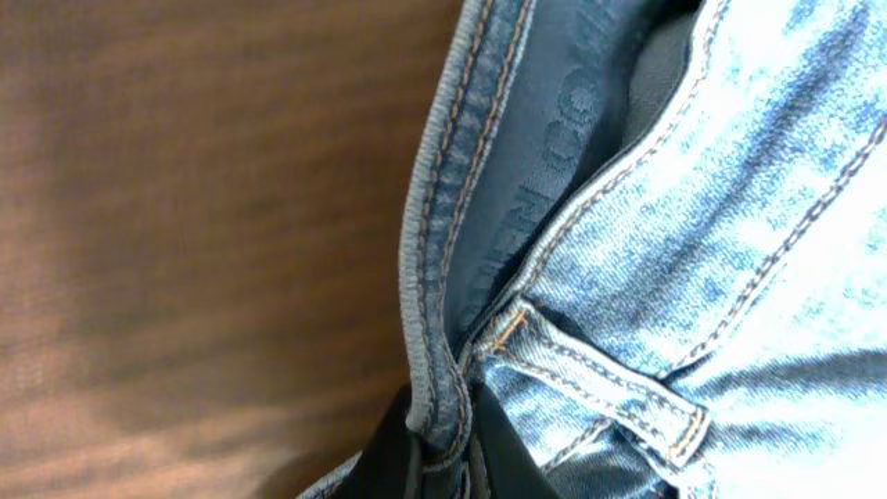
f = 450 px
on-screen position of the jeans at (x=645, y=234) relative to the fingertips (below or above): Above
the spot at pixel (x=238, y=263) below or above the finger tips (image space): Above
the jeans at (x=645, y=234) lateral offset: Right: 1.6 inches
